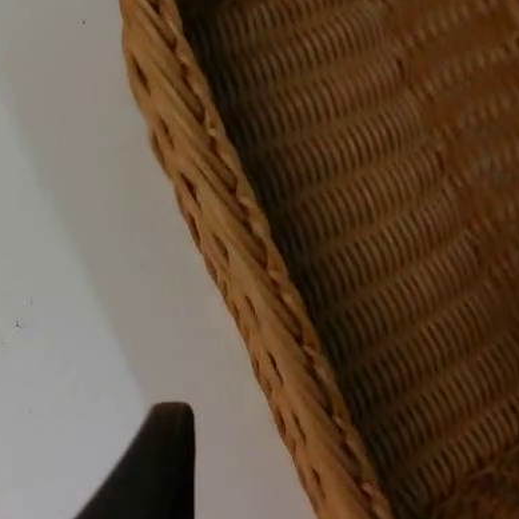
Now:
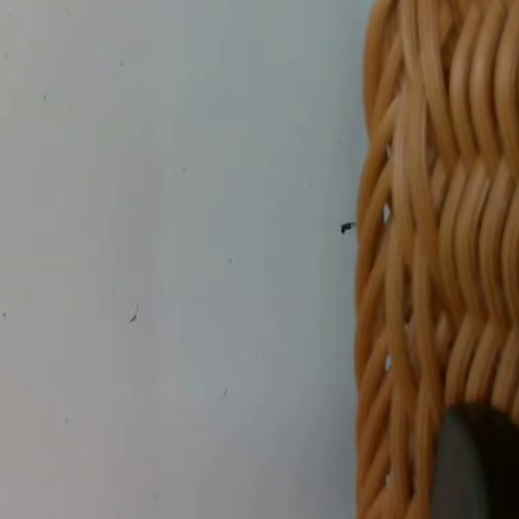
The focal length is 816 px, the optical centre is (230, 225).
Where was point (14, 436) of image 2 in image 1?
out of view
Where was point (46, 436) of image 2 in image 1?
out of view
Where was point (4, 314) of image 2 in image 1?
out of view
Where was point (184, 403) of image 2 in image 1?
out of view
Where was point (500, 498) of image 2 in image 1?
on the gripper
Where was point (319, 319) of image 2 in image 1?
out of view
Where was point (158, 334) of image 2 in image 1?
out of view
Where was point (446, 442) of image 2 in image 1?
on the gripper
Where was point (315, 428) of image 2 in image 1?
out of view
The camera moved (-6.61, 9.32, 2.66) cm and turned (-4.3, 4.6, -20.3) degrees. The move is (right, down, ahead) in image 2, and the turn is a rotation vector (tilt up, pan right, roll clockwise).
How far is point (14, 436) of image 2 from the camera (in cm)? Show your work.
In image 1: out of view, so can't triangulate
Depth ≈ 24.0 cm
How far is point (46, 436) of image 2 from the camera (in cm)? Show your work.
In image 1: out of view, so can't triangulate
Depth ≈ 24.6 cm
